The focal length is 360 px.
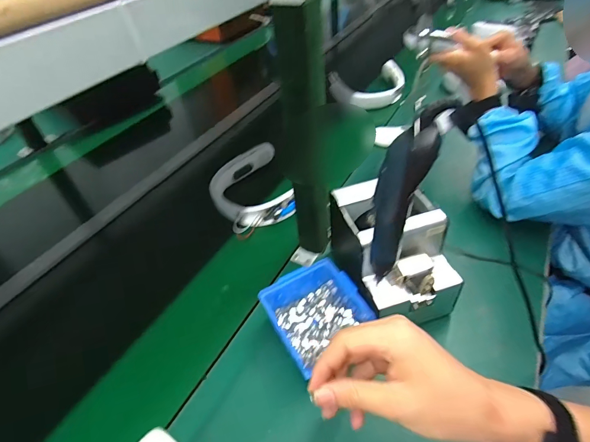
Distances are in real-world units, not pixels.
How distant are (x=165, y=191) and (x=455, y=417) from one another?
1.007 meters

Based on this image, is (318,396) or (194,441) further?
(194,441)

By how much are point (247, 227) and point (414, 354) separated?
1.603ft

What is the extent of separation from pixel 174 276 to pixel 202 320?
2.094 ft

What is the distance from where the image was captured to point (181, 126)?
145.8cm

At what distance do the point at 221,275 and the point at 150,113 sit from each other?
2.980ft

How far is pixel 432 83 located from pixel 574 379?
0.894 metres

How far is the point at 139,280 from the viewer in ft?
3.785

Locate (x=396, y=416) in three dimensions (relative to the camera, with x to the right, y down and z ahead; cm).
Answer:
(7.8, 15.1, 27.4)

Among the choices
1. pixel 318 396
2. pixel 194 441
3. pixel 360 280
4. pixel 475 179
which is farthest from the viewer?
pixel 475 179

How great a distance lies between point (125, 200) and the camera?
0.848 meters

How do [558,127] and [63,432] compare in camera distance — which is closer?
[63,432]

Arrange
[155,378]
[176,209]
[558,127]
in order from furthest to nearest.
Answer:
[176,209], [558,127], [155,378]

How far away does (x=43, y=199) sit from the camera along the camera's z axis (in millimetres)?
1334

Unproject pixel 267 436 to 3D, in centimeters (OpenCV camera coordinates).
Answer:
(-3.5, 27.0, 44.5)

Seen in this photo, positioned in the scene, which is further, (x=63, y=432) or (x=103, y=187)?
(x=103, y=187)

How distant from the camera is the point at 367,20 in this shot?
2.348 meters

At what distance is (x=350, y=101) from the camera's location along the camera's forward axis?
3.560ft

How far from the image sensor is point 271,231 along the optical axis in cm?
73.0

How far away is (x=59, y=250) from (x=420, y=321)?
0.726 m

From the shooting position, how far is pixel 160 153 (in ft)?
4.584

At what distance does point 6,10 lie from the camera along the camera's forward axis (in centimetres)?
19.7

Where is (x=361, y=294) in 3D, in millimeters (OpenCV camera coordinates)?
(94, 104, 500)
